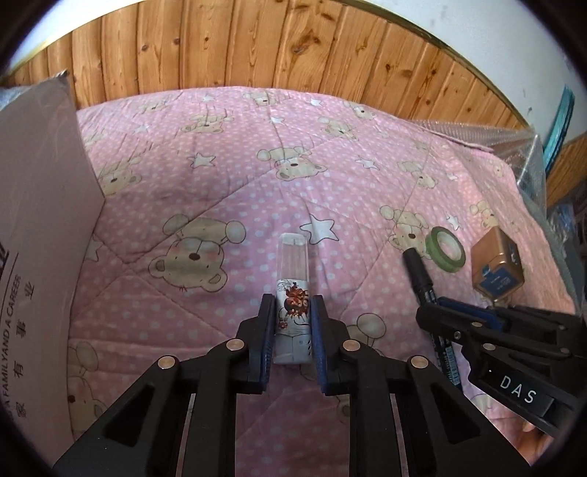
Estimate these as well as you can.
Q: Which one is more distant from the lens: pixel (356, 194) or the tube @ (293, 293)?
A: Pixel (356, 194)
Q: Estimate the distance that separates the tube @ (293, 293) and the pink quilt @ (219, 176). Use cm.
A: Approximately 12.2 cm
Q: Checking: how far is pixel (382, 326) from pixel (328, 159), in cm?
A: Approximately 17.4 cm
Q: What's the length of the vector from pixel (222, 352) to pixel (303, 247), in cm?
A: Approximately 8.9 cm
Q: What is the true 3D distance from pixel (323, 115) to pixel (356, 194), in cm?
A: Approximately 18.8 cm
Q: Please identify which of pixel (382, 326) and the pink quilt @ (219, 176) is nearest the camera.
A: Pixel (382, 326)
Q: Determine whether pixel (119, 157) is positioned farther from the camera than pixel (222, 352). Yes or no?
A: Yes
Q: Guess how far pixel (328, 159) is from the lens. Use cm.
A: Approximately 22.8 cm
